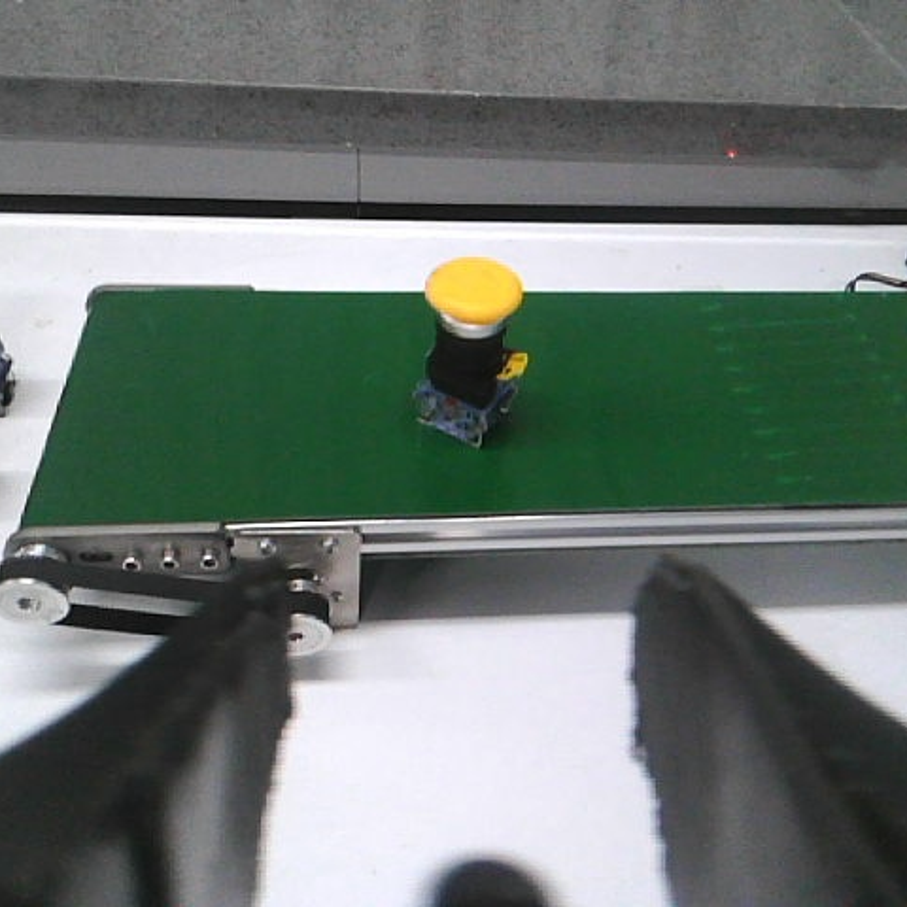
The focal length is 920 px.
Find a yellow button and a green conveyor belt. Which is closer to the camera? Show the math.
Yellow button: pixel (477, 291), depth ≈ 34.7 cm
Green conveyor belt: pixel (216, 405), depth ≈ 40.3 cm
Depths: 34.7 < 40.3
Closer to the camera: yellow button
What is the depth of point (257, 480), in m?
0.373
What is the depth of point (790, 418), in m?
0.422
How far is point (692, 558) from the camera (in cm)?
45.0
